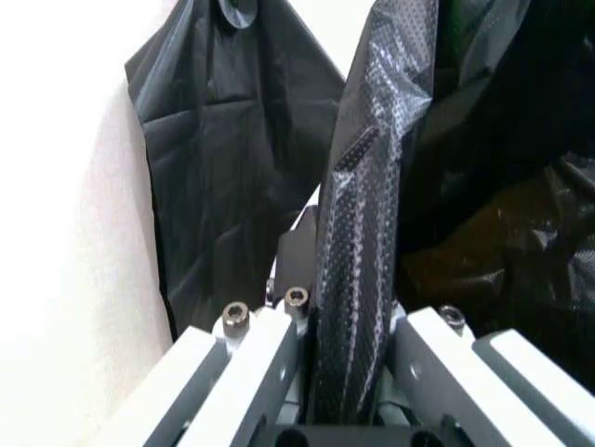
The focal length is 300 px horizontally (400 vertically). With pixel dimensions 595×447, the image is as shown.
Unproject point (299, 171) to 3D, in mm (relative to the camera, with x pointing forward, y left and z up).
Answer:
(418, -5, 56)

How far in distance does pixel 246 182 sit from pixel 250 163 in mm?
20

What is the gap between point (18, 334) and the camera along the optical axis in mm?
268

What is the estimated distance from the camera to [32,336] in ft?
0.902

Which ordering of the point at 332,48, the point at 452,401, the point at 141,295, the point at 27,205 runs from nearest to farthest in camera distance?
1. the point at 452,401
2. the point at 27,205
3. the point at 141,295
4. the point at 332,48

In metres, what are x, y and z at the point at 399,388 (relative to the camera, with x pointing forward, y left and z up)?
(0.086, -0.029, -0.035)

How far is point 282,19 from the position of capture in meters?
0.360

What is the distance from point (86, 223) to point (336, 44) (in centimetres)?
39.0

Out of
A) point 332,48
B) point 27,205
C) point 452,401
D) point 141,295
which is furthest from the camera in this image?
point 332,48

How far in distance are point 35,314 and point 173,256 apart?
0.408ft

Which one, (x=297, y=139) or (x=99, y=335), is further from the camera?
(x=297, y=139)

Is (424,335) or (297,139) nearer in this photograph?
(424,335)

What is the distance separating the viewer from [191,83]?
0.311 m

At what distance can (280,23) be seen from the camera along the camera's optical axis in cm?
36.2

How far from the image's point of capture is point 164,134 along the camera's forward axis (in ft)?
0.910

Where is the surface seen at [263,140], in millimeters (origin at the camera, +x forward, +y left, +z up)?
(406, 43, 86)

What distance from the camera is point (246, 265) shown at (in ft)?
1.428

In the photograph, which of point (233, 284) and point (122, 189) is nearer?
point (122, 189)

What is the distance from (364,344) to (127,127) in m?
0.304

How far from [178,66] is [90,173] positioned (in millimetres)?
113

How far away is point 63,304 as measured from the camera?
28.7 cm

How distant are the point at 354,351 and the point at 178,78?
28.1 centimetres

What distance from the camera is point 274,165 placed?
0.419 m
